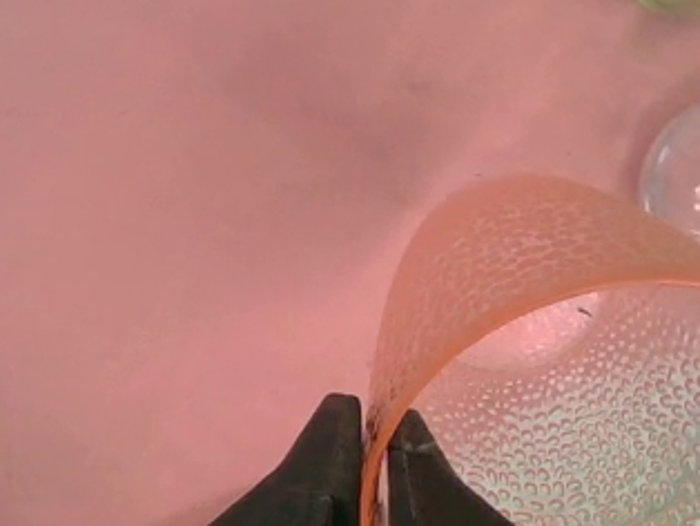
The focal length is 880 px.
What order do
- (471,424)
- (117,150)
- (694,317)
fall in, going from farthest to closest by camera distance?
(117,150), (471,424), (694,317)

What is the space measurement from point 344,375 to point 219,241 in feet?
0.190

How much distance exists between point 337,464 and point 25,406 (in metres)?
0.189

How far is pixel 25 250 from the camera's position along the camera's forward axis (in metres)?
0.260

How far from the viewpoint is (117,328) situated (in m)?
0.267

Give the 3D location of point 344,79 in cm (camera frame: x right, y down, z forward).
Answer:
(-0.2, -5.4, 26.1)

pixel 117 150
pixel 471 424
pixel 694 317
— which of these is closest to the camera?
pixel 694 317

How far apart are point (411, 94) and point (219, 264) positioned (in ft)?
0.253

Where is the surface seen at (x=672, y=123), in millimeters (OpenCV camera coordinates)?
(101, -44, 275)

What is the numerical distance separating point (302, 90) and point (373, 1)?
0.033 metres

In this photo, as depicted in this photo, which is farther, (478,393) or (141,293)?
(141,293)

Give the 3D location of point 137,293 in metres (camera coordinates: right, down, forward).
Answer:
(-0.064, 0.009, 0.266)

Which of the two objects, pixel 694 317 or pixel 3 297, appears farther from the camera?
pixel 3 297

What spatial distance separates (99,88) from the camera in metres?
0.254

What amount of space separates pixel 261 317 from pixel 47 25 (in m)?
0.104

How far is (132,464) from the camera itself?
0.903 feet

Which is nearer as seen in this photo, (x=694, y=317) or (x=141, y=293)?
(x=694, y=317)

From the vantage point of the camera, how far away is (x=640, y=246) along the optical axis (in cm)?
13.2

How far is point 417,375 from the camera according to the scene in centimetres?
12.5

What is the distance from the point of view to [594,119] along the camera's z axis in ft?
0.891

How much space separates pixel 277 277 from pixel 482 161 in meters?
0.072

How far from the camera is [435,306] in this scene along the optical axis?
0.453 feet

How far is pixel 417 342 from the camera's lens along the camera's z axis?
134 mm
